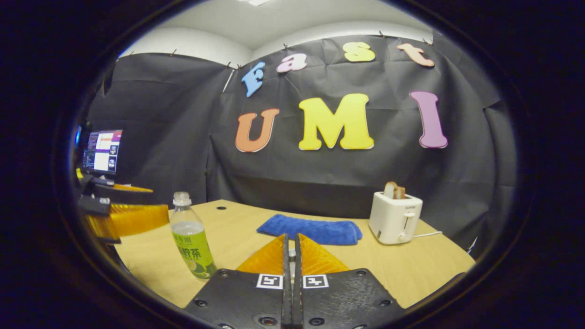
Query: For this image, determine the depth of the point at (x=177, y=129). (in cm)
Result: 79.2 centimeters
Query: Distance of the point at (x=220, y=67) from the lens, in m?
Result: 1.056 meters
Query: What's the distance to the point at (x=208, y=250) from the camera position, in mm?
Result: 174 millimeters
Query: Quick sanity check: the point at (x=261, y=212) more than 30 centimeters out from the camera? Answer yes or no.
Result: yes
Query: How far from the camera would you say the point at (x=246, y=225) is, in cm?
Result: 51.7 centimeters
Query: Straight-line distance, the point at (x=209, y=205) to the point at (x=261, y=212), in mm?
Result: 311 millimeters
